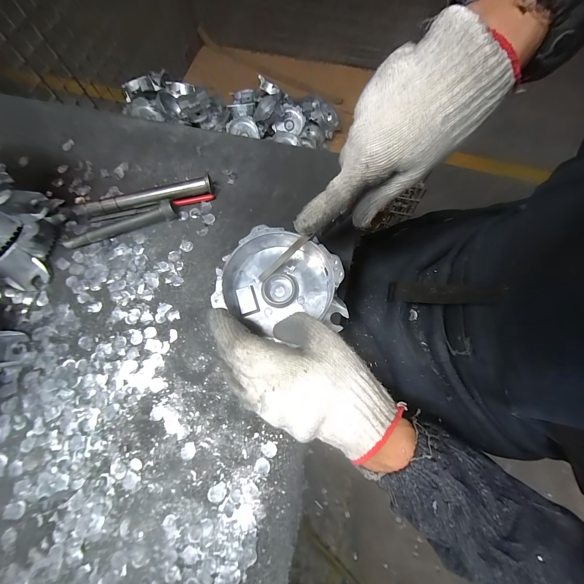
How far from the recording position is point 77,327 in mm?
315

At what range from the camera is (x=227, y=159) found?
380 mm

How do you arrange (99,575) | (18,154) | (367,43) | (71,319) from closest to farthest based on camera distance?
1. (99,575)
2. (71,319)
3. (18,154)
4. (367,43)

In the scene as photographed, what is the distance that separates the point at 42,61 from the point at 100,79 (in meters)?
0.227

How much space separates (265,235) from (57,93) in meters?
1.117

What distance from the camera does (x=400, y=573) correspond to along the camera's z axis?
88.0 cm

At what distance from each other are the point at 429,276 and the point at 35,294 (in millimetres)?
520

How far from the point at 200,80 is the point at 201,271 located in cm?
162.5

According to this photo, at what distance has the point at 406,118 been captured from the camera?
0.186 metres

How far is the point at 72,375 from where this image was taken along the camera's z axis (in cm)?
29.9

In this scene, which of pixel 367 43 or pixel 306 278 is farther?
pixel 367 43

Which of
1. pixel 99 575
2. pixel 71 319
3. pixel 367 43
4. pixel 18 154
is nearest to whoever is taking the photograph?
pixel 99 575

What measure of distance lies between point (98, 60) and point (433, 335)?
144.4 cm

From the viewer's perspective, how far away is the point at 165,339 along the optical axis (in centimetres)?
30.7

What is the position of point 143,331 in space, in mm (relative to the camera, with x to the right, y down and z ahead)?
(-179, 47, 310)

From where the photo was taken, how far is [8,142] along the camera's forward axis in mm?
404

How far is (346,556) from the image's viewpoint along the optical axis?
0.872m

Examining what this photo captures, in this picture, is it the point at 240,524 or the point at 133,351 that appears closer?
the point at 240,524

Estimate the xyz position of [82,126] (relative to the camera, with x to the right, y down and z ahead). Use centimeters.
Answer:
(-33.1, -26.2, 40.7)

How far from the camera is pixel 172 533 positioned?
252 millimetres

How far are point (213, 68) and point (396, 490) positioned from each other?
6.174 ft

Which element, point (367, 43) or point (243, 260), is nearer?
point (243, 260)

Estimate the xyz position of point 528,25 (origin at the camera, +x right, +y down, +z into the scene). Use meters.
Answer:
(0.147, -0.165, 0.159)
